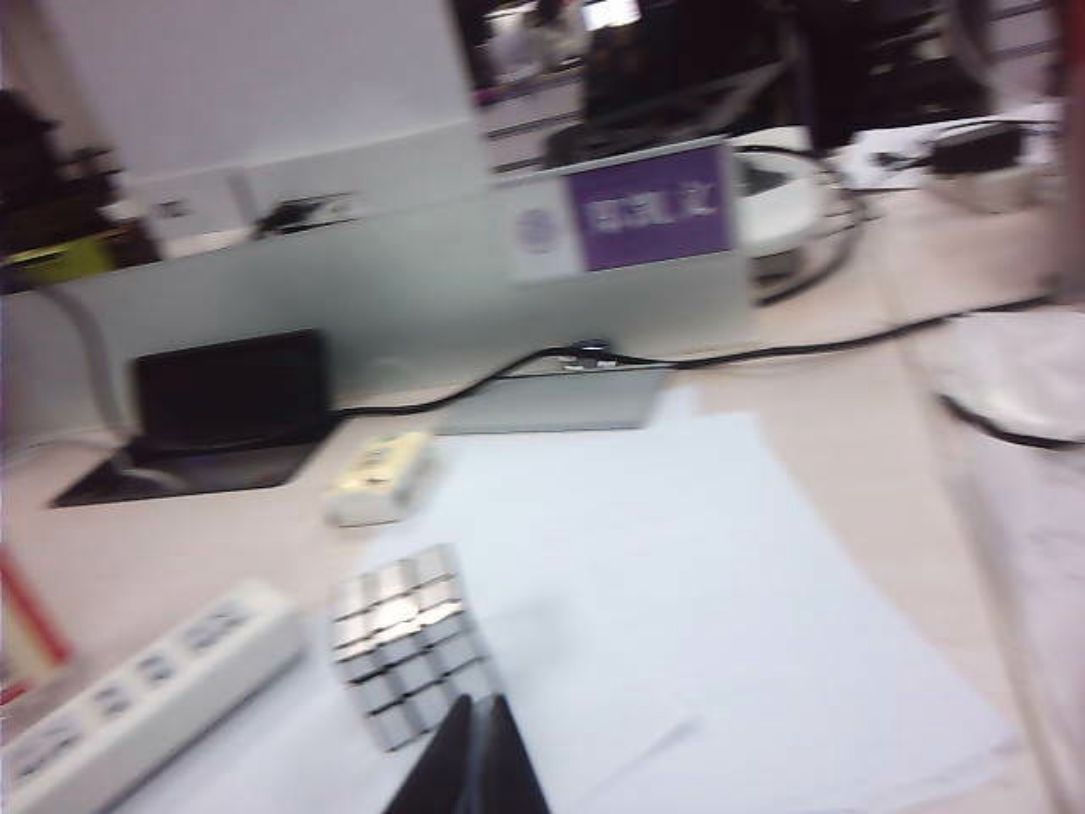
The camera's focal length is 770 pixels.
Question: how big is the small cream block lengthwise
(in centimeters) Roughly is fine. Just the number.
Answer: 9

Question: Which object has the greater depth, the strip or the small cream block?
Answer: small cream block

